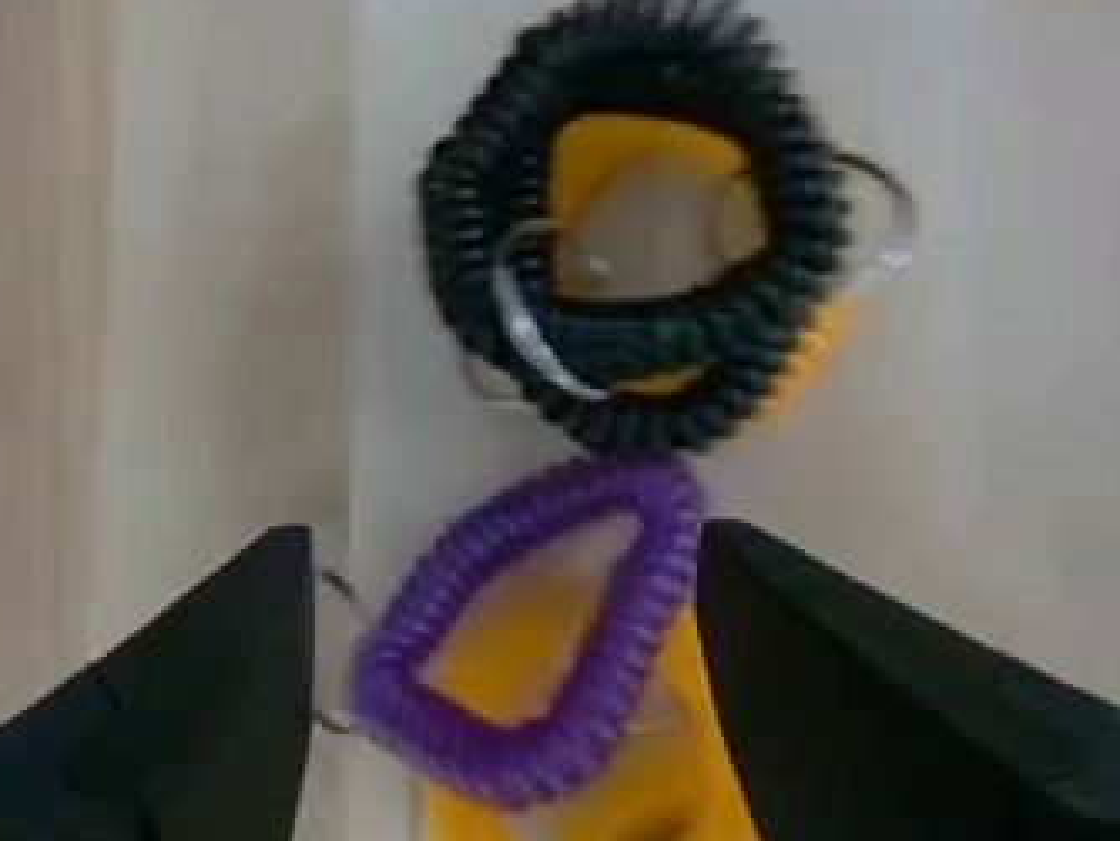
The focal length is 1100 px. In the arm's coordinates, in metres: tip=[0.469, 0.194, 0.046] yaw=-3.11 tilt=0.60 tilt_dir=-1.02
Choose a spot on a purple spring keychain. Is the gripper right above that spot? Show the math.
Purple spring keychain: pixel (521, 765)
Spot straight below the gripper: (592, 579)
Offset right in the image ≈ -0.008 m
Offset up in the image ≈ -0.023 m
Image right, in the arm's axes = (cos(yaw), sin(yaw)) = (cos(-3.11), sin(-3.11)) = (-1.000, -0.032)
Image up, in the arm's axes = (-sin(yaw), cos(yaw)) = (0.032, -1.000)
Move = offset right × image right + offset up × image up = -0.008 × (-1.000, -0.032) + (-0.023) × (0.032, -1.000) = (0.007, 0.023) m
Target = tip + move = (0.469, 0.194) + (0.007, 0.023) = (0.476, 0.217) m
Distance to move = √(0.007² + 0.023²) = 0.024 m
Lined up (within 0.02 m)? 0.024 ≥ 0.02, so no
